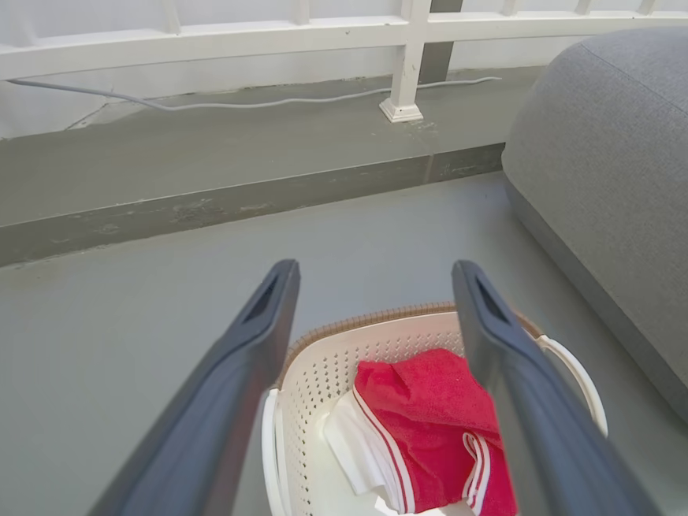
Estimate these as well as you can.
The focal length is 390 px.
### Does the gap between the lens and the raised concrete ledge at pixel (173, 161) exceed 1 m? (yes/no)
No.

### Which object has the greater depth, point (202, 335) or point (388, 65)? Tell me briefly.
The more distant is point (388, 65).

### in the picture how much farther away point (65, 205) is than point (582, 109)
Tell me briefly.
Roughly 0.120 m.

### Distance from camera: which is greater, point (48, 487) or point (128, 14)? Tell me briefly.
Point (128, 14) is more distant.

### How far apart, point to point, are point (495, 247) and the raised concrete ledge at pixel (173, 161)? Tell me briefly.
It comes to 0.575 m.

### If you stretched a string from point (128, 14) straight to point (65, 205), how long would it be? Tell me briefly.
About 0.413 m apart.

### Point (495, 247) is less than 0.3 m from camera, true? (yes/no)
No.

